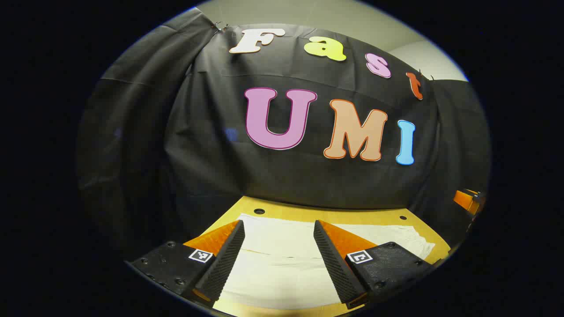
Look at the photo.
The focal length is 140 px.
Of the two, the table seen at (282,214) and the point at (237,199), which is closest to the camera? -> Looks like the table seen at (282,214).
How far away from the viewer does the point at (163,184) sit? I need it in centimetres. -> I'd estimate 61.6 centimetres.
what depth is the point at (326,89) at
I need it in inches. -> It's about 22.5 inches away.
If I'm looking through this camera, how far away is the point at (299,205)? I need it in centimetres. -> Somewhere near 70.0 centimetres.
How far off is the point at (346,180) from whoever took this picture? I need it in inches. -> About 25.3 inches from the camera.
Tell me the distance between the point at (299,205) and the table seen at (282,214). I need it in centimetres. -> approx 14.3 centimetres
